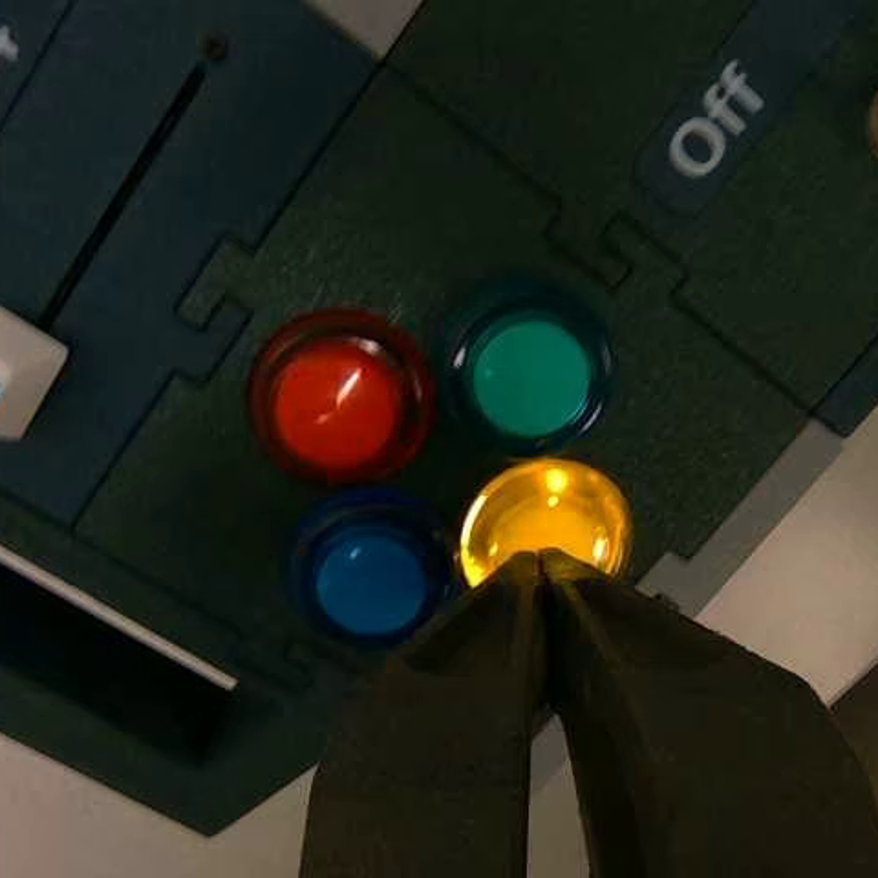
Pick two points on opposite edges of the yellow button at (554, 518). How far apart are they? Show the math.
Real size ≈ 3.3 cm
Endpoints: (461, 527), (629, 512)
Apparent size = √((629 - 461)² + (527 - 512)²) = 169 px
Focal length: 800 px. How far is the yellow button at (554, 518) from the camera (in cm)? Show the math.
Depth = focal length · real size / apparent size = 800 · 3.3 / 169 = 15.6 cm
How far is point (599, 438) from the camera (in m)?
0.15
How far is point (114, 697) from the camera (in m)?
0.17
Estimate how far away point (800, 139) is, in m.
0.14
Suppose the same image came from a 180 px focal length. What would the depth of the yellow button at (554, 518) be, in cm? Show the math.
Depth = focal length · real size / apparent size = 180 · 3.3 / 169 = 3.5 cm
